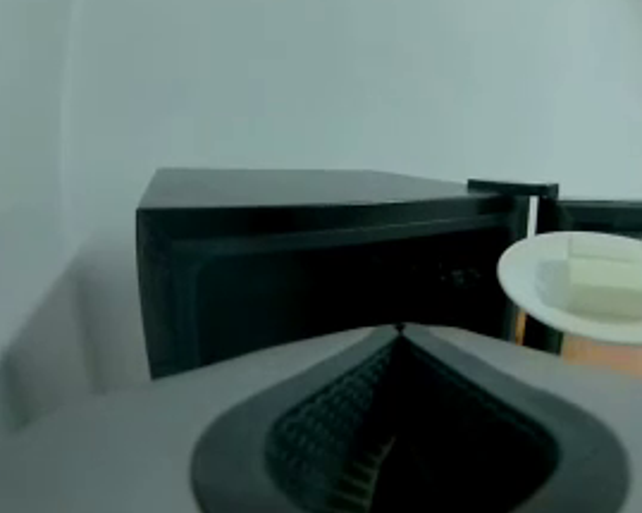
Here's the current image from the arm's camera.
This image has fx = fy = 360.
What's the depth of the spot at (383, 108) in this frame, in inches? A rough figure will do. ~31 inches
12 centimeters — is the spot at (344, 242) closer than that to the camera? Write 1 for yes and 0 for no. 0
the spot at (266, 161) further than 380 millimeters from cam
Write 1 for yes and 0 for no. 1
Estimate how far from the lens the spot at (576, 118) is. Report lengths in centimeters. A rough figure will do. ~107 centimeters
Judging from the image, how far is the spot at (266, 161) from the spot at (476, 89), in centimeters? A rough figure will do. ~62 centimeters
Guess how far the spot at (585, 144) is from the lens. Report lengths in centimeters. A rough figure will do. ~113 centimeters
